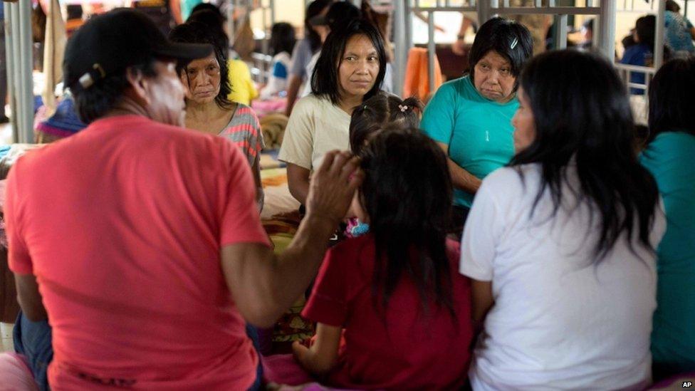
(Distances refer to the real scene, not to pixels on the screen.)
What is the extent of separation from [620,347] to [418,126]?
129cm

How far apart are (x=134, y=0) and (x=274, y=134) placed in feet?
14.5

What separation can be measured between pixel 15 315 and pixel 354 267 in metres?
1.88

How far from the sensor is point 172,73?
6.44 feet

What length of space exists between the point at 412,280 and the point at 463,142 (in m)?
1.38

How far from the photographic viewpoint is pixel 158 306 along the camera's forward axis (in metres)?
1.80

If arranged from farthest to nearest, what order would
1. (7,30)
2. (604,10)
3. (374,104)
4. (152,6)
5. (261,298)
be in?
1. (152,6)
2. (7,30)
3. (604,10)
4. (374,104)
5. (261,298)

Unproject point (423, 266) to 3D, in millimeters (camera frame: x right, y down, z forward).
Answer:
(184, 172, 2041)

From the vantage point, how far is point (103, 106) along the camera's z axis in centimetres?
187

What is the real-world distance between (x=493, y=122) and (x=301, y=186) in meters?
0.79

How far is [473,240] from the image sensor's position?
1962mm

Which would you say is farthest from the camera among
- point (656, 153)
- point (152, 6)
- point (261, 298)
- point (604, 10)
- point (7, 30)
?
point (152, 6)

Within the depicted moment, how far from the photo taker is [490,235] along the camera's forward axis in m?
1.93

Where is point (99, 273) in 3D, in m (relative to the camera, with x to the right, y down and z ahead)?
(-0.52, 0.16, 1.78)

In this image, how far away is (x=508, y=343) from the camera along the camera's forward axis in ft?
6.54

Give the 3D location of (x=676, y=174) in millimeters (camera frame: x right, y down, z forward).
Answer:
(856, -56, 2197)

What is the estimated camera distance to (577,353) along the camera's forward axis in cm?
194

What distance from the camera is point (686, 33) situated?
6137 millimetres

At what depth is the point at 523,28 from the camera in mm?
3197

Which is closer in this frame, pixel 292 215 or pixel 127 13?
pixel 127 13

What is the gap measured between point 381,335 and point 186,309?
503mm

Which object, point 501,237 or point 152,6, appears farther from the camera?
point 152,6

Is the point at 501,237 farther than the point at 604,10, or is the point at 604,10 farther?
the point at 604,10
